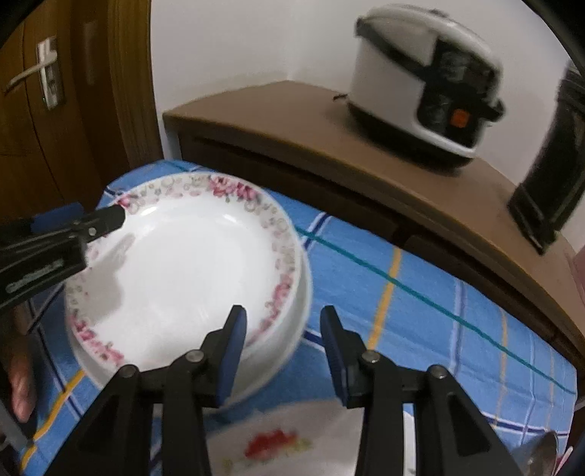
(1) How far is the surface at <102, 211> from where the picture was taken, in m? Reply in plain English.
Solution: The surface at <102, 211> lies at roughly 0.114 metres from the camera.
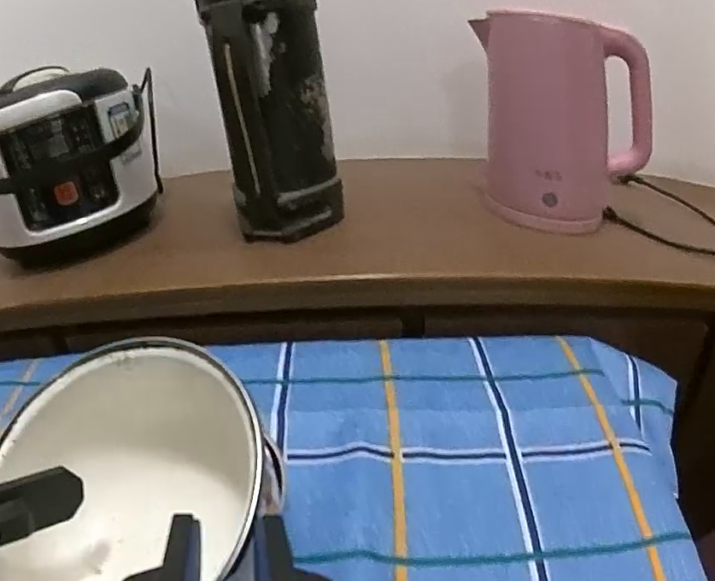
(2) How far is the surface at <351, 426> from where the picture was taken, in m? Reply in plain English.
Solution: The surface at <351, 426> lies at roughly 0.342 metres from the camera.
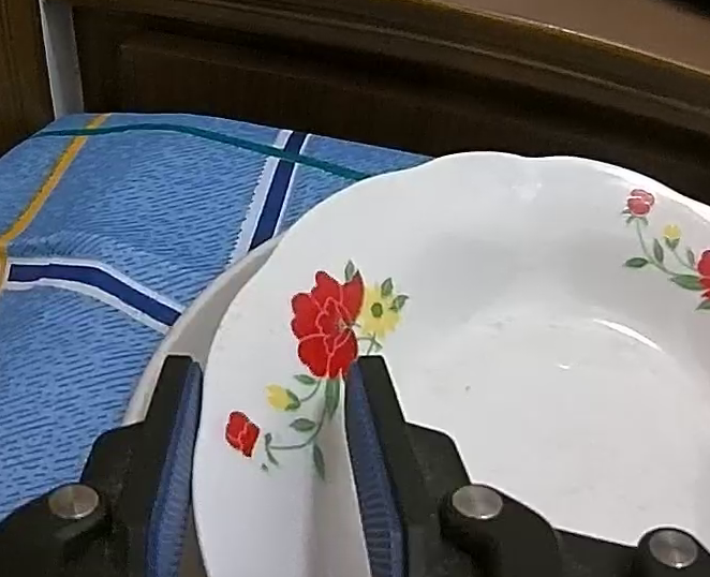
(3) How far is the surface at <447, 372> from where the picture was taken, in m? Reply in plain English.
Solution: The surface at <447, 372> lies at roughly 0.159 metres from the camera.
